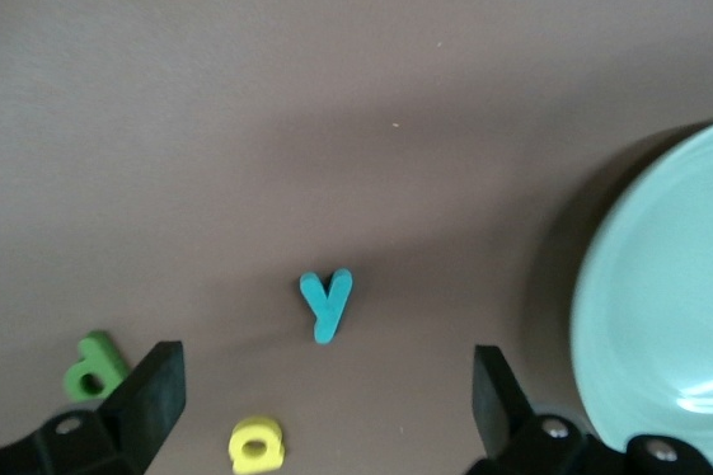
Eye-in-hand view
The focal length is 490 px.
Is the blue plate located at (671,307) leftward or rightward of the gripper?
Right.
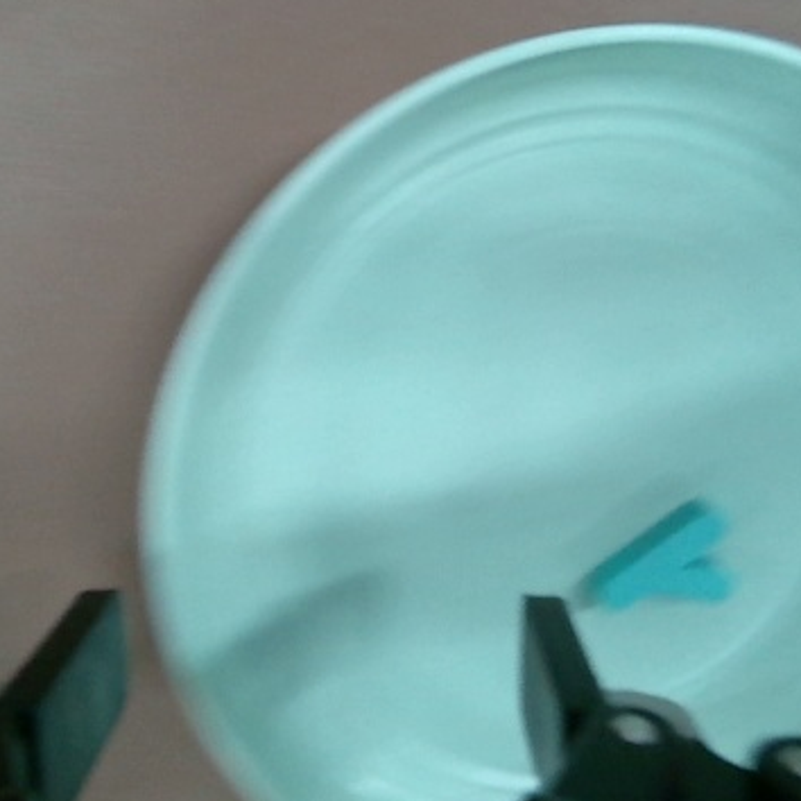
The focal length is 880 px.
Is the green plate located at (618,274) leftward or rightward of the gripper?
Right.
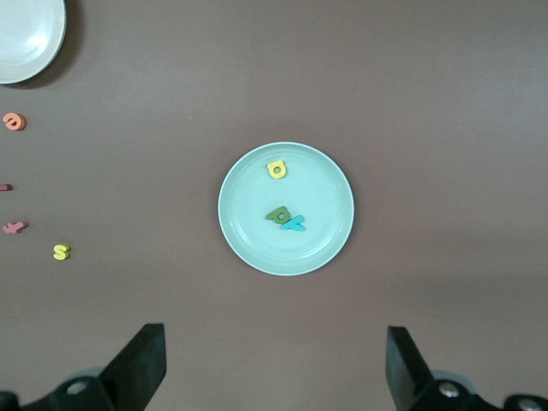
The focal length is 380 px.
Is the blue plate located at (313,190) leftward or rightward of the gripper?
Right.
